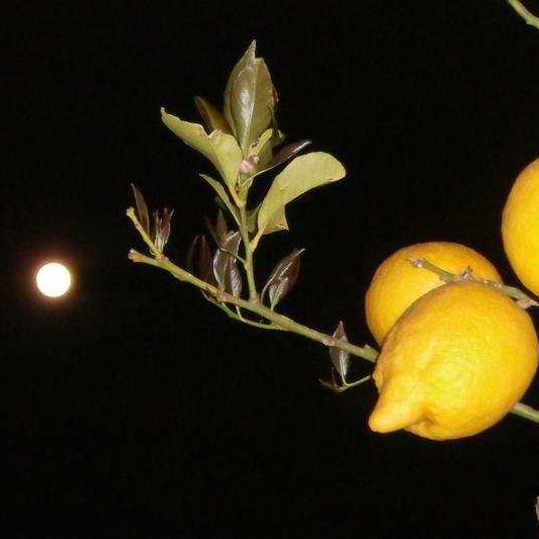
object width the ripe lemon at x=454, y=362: 61mm
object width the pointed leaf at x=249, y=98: 26mm
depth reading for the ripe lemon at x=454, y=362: 512mm
